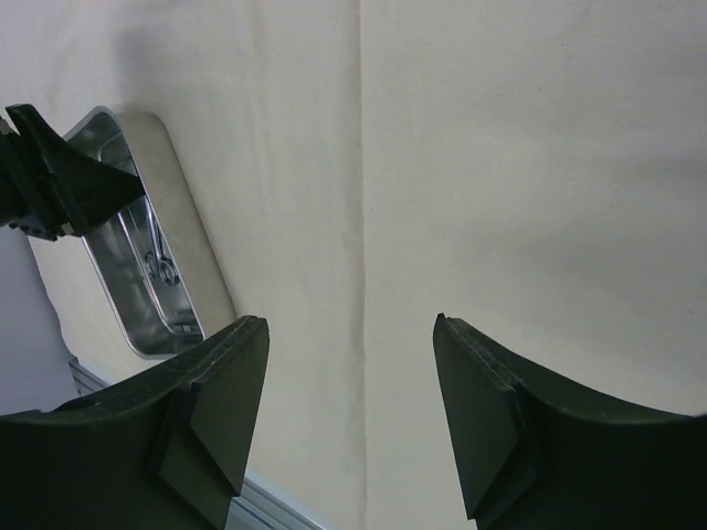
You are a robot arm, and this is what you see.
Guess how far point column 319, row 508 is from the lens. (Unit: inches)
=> 17.5 inches
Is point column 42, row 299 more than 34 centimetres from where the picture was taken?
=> yes
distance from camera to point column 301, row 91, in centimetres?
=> 29.0 centimetres
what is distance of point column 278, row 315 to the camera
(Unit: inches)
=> 14.9 inches
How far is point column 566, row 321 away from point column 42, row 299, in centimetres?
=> 79.2 centimetres
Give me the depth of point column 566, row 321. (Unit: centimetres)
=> 23.9 centimetres
